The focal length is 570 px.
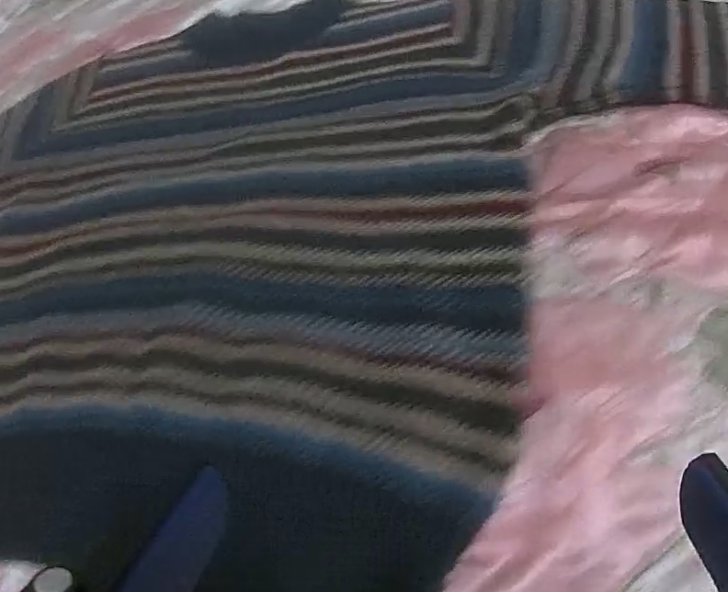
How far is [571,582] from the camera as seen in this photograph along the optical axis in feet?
0.779

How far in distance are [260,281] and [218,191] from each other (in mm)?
106

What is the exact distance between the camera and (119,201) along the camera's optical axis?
17.85 inches

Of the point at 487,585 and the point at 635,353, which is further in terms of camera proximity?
the point at 635,353

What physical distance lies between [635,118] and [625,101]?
0.053ft

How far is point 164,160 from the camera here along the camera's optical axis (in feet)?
1.570

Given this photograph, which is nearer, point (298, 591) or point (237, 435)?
point (298, 591)

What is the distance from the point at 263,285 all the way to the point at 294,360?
0.207ft

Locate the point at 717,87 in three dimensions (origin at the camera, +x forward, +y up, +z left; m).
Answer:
(0.348, 0.162, -0.263)

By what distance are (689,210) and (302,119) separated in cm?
31.4

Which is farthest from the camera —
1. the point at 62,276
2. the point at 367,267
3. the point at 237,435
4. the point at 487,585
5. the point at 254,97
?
the point at 254,97

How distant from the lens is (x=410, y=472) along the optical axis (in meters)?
0.281

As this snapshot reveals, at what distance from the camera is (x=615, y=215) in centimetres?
32.9

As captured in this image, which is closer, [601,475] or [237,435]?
[601,475]

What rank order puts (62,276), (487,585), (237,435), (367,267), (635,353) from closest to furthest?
1. (487,585)
2. (635,353)
3. (237,435)
4. (367,267)
5. (62,276)

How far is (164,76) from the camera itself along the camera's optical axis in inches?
21.59

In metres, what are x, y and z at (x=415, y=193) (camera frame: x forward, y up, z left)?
(0.384, 0.070, -0.035)

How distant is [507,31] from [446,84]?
8.6cm

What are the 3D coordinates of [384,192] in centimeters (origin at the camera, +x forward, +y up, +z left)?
(39.3, 7.2, -1.4)

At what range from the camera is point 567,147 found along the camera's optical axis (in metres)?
0.373

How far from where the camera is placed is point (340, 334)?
1.108 ft

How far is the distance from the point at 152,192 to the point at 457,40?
295 mm

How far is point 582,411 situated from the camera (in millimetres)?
276
